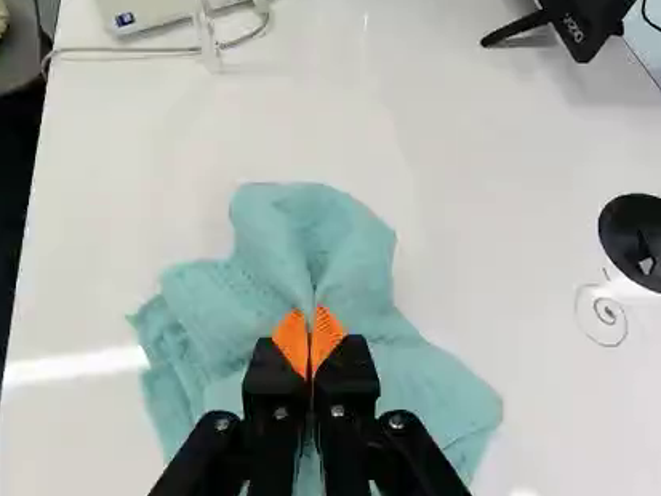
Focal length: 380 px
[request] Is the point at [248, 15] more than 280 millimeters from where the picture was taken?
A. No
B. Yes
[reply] B
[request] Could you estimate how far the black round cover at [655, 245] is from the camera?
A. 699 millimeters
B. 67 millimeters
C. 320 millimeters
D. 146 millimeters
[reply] C
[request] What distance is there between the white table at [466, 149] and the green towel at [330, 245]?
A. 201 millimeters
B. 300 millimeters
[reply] A
